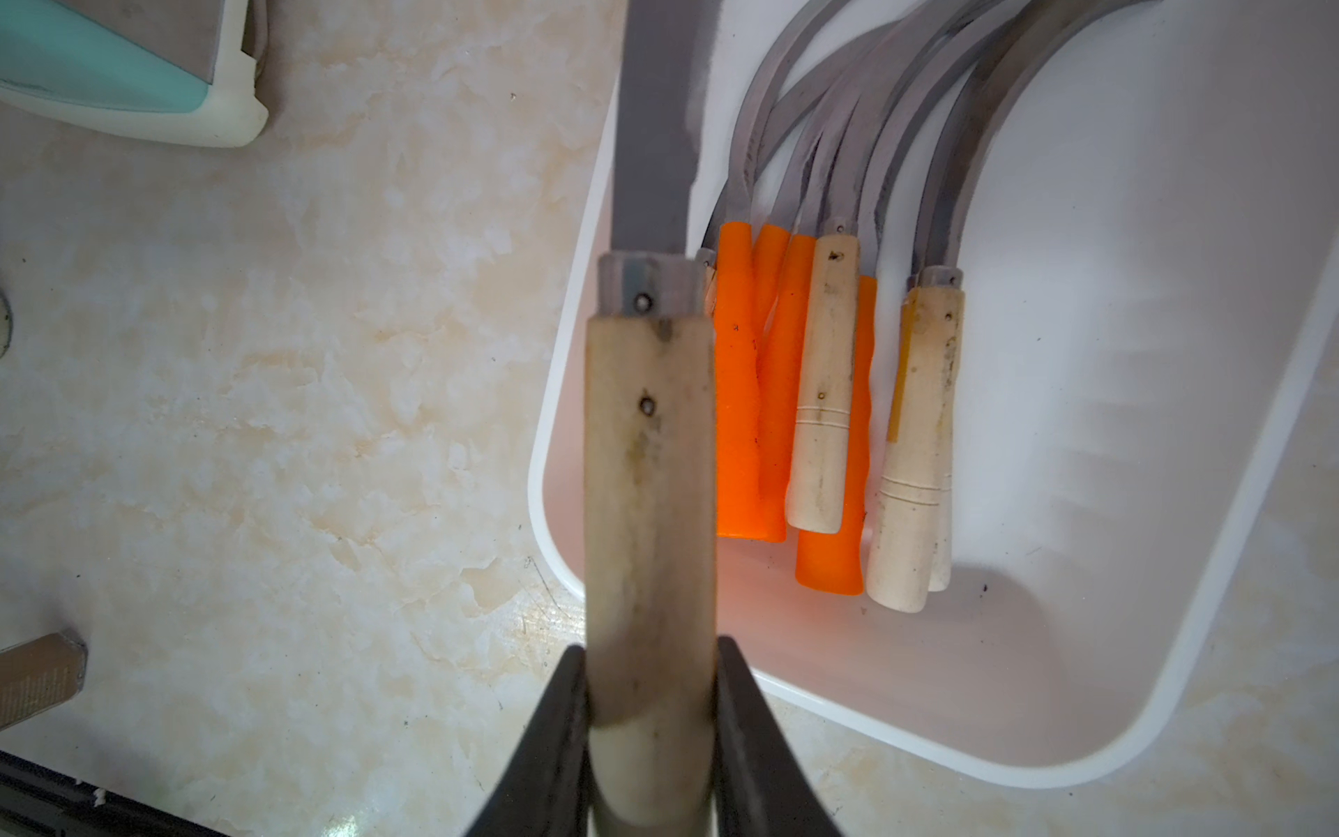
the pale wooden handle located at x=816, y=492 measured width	23 mm
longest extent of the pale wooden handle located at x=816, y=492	129 mm
